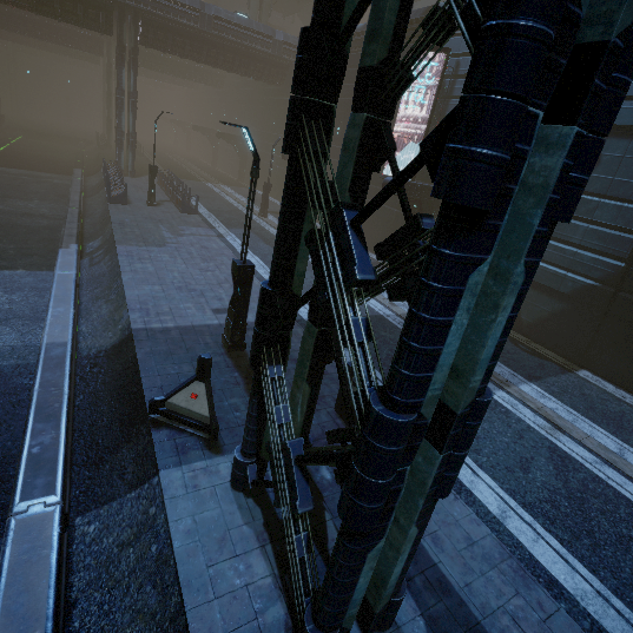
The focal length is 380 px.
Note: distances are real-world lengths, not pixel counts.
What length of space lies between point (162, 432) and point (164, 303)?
577 cm

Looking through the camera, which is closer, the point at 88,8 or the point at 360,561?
the point at 360,561

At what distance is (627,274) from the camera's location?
41.4 feet

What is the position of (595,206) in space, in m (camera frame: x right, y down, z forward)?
(10.06, -3.98, 13.18)

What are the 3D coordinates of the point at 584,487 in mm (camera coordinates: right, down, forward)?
(5798, 3669, 8301)

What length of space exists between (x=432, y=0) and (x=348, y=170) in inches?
1764

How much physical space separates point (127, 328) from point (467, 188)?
417 inches

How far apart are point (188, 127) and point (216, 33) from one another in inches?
1577

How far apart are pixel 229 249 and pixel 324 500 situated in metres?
14.4

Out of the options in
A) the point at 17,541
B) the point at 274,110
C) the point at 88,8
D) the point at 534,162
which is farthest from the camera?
the point at 274,110

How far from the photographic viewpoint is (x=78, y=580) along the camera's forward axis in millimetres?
5902

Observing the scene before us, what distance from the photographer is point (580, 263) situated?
1376 cm

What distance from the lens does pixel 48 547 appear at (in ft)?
18.4

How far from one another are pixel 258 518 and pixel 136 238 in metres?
15.1

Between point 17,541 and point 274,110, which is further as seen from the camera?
point 274,110

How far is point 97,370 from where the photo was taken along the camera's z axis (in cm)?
999

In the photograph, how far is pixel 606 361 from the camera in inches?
531

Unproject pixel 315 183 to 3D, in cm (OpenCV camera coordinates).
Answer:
(-1, -144, 397)

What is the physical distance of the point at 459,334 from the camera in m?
2.95

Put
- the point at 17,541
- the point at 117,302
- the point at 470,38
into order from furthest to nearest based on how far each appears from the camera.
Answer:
the point at 117,302
the point at 17,541
the point at 470,38

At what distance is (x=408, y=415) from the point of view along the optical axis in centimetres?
314

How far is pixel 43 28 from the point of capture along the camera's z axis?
3840 cm

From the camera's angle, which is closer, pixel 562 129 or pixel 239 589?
pixel 562 129
